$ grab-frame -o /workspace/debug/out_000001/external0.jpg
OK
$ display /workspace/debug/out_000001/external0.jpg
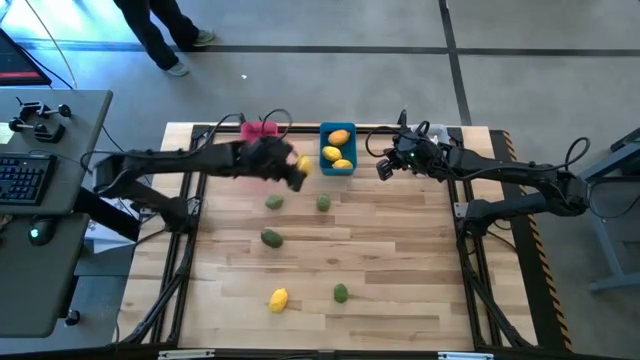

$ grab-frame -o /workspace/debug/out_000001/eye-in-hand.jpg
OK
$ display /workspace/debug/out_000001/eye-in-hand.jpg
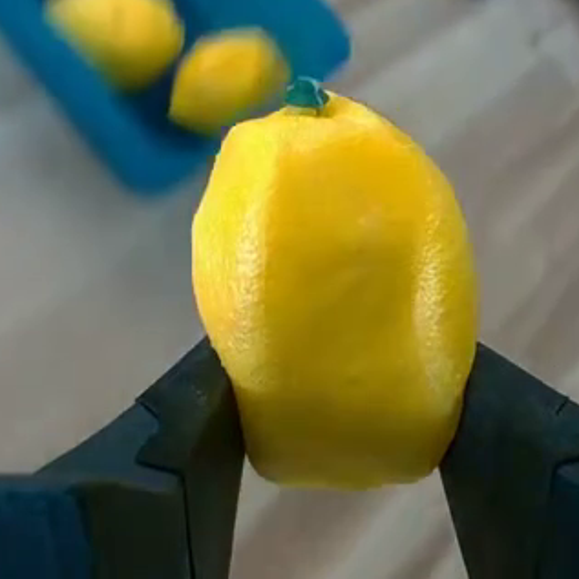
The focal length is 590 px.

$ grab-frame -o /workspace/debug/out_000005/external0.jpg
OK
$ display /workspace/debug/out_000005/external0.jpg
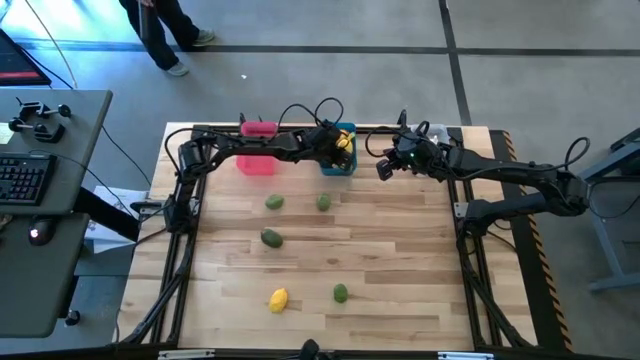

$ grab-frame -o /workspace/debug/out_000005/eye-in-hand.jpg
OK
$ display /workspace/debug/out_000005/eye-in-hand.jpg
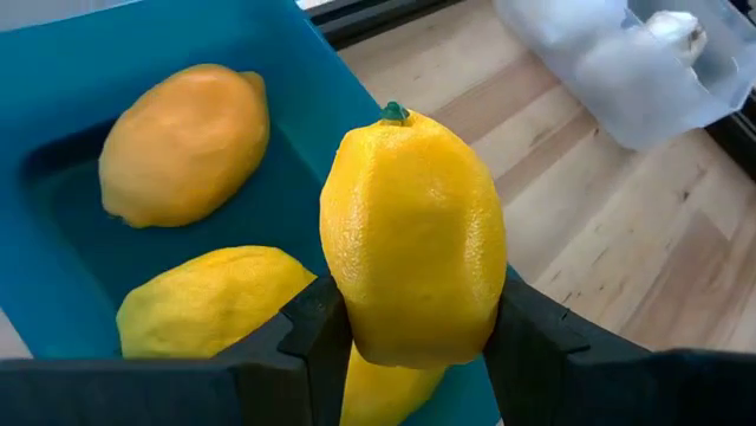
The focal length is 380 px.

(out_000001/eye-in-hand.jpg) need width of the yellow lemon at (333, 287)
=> 4.1 centimetres
